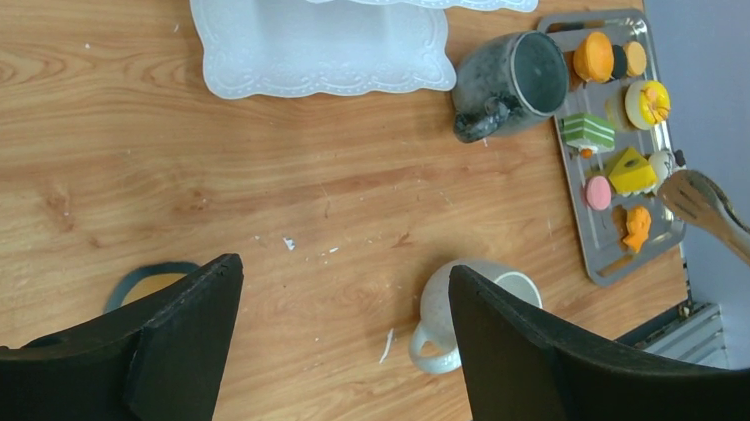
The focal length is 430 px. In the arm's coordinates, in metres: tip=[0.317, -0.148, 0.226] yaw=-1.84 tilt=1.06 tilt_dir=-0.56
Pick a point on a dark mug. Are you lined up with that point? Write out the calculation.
Dark mug: pixel (515, 72)
Where the gripper would land if lowered vertically: (222, 266)
Offset right in the image ≈ 0.227 m
Offset up in the image ≈ 0.175 m
Image right, in the arm's axes = (cos(yaw), sin(yaw)) = (cos(-1.84), sin(-1.84)) = (-0.266, -0.964)
Image up, in the arm's axes = (-sin(yaw), cos(yaw)) = (0.964, -0.266)
Move = offset right · image right + offset up · image up = 0.227 · (-0.266, -0.964) + 0.175 · (0.964, -0.266) = (0.108, -0.265) m
Target = tip + move = (0.317, -0.148) + (0.108, -0.265) = (0.425, -0.413) m
Distance to move = √(0.108² + (-0.265)²) = 0.286 m
Lined up (within 0.02 m)? 0.286 ≥ 0.02, so no
